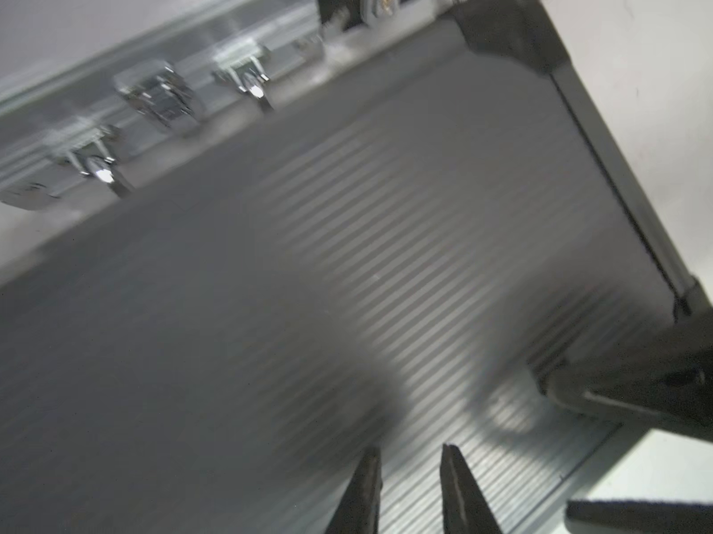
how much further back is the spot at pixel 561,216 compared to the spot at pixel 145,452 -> 2.1 cm
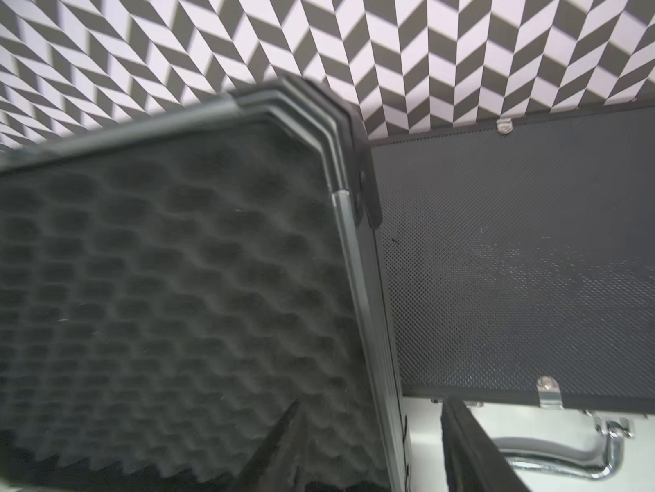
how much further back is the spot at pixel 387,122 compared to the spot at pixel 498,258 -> 10.4 cm
